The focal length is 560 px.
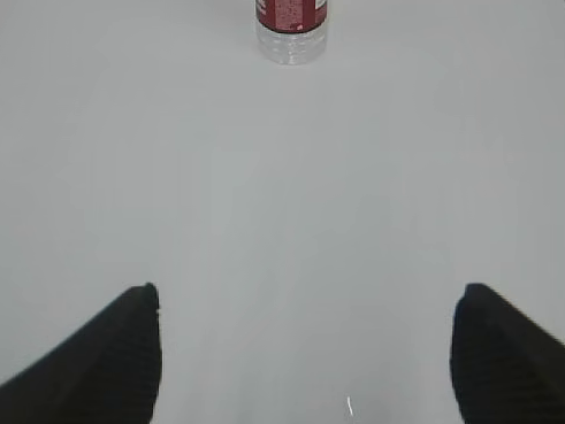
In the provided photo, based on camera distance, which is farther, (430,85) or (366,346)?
(430,85)

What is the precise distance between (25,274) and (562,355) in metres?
0.36

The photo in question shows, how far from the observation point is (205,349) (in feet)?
1.15

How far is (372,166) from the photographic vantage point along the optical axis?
0.43m

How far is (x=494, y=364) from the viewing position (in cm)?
9.7

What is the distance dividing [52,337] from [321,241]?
0.18 metres

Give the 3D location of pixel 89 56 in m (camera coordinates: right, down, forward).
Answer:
(-0.171, -0.138, 0.506)

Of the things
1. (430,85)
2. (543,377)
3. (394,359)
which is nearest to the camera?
(543,377)

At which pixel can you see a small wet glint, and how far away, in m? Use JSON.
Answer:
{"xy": [350, 411], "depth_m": 0.328}

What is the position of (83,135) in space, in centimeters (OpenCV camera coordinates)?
(-15.7, -6.1, 45.2)

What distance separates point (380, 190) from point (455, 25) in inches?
8.57

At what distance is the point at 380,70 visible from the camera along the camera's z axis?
49.4 cm

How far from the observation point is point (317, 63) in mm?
500

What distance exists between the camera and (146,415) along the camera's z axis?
111mm

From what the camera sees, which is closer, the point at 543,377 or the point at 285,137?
the point at 543,377

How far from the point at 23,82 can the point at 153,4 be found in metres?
0.15

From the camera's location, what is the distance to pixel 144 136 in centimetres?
45.2

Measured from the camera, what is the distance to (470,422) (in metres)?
0.11
